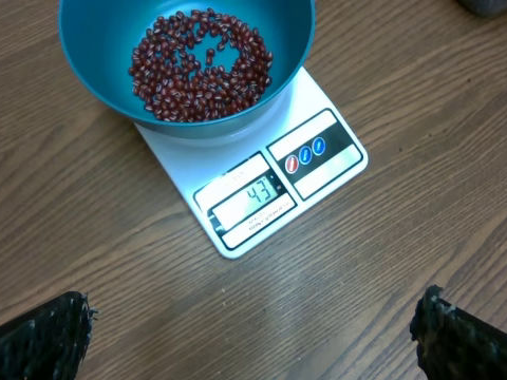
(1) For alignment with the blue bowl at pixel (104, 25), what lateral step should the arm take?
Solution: left 11.4cm
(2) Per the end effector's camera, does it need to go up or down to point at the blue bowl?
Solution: up
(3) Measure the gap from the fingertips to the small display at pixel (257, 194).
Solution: 18.9cm
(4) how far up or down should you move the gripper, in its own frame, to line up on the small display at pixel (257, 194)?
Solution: down 5.5cm
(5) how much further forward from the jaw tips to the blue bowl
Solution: 21.2cm
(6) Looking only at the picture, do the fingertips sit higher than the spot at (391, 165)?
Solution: no
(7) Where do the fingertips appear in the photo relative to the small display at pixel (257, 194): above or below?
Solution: below
